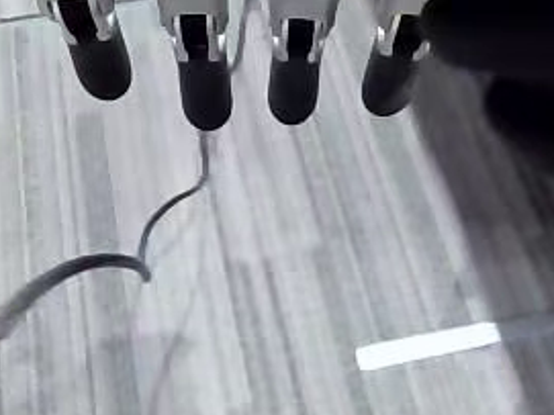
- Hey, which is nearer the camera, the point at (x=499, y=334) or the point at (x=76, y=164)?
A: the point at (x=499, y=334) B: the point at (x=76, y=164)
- A
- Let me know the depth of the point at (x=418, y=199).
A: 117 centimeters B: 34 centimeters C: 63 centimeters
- C
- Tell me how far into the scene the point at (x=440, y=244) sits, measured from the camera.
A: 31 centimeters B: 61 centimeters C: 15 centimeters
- B
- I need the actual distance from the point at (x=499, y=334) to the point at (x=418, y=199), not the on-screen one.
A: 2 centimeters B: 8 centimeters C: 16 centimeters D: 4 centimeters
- C
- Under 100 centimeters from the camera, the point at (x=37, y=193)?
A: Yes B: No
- A
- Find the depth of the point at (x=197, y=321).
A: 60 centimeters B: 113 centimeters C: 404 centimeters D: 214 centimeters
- A
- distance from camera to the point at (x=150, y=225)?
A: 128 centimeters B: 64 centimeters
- B
